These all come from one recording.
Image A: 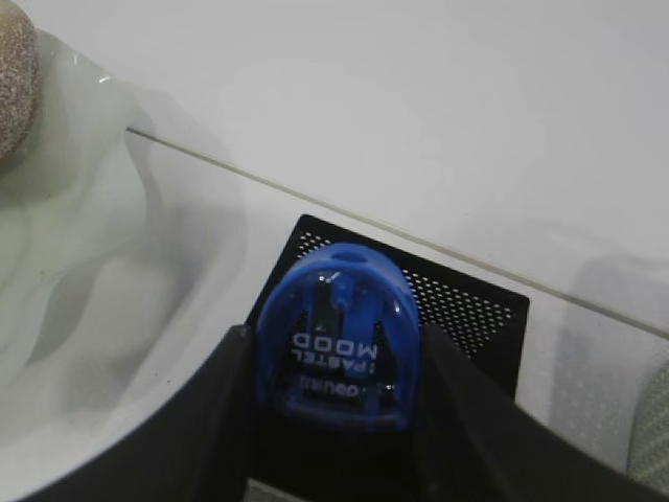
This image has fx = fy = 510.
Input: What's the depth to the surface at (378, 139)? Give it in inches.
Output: 13.1 inches.
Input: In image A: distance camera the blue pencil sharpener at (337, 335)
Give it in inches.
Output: 4.2 inches.
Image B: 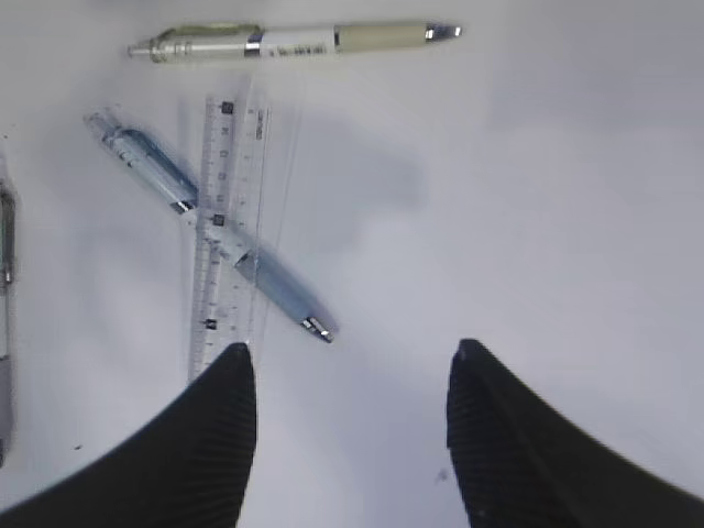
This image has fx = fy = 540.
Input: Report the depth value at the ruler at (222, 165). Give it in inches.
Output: 9.9 inches.
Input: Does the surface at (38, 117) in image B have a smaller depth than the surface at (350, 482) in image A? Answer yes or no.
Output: No.
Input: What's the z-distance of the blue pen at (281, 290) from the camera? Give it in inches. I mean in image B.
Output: 9.6 inches.
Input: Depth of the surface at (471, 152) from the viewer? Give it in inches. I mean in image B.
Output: 9.5 inches.
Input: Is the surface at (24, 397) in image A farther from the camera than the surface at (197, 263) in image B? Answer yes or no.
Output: No.
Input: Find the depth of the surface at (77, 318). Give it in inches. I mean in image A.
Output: 9.4 inches.
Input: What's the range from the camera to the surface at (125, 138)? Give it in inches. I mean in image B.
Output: 9.7 inches.
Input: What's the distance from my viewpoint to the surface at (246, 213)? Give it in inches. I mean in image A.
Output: 11.2 inches.
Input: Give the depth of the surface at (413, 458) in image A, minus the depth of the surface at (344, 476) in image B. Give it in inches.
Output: -5.6 inches.
